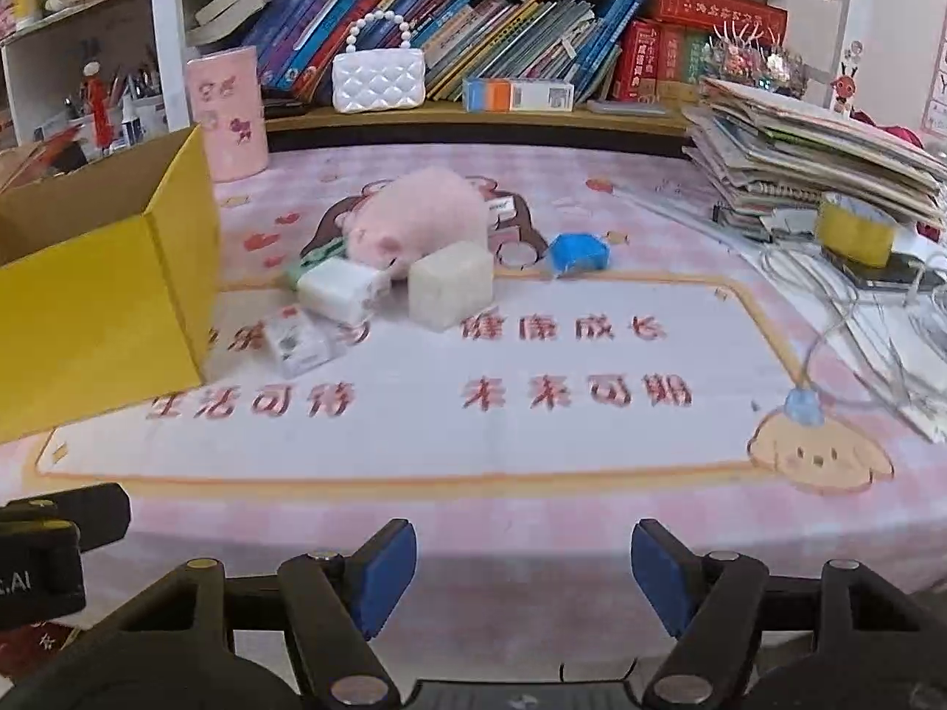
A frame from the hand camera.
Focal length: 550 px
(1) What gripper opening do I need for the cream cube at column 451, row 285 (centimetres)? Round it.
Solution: 6 cm.
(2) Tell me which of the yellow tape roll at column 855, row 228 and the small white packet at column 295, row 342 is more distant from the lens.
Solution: The yellow tape roll.
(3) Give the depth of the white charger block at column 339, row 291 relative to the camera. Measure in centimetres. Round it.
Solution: 35 cm.
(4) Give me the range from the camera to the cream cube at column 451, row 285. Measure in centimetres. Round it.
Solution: 35 cm.
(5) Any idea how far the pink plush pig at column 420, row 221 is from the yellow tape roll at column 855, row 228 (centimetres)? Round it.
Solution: 42 cm.
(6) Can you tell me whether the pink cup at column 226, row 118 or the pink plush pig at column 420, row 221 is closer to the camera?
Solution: The pink plush pig.
